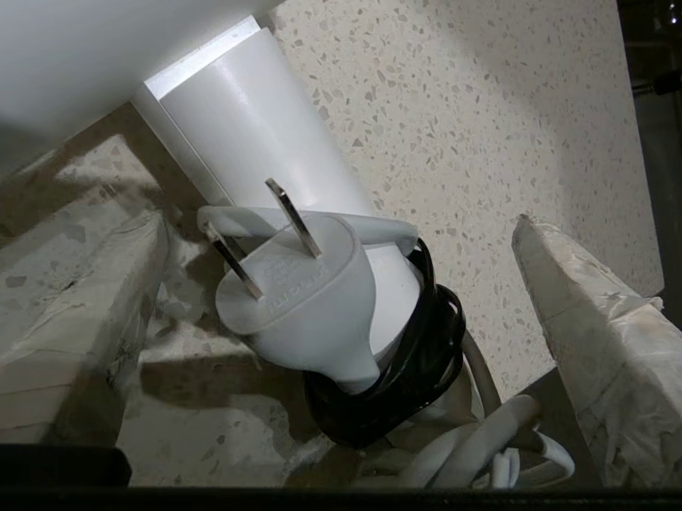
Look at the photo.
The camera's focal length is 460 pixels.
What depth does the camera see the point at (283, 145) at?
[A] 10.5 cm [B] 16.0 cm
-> A
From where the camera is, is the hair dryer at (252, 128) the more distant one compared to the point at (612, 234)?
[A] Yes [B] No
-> B
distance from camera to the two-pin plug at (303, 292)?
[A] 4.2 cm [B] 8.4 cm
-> B
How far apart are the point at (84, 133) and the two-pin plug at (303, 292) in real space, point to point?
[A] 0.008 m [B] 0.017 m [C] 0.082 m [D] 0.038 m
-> C
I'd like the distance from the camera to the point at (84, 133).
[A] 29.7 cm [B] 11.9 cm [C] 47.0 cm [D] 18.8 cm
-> B
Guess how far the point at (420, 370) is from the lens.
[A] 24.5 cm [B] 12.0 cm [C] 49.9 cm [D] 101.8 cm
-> B
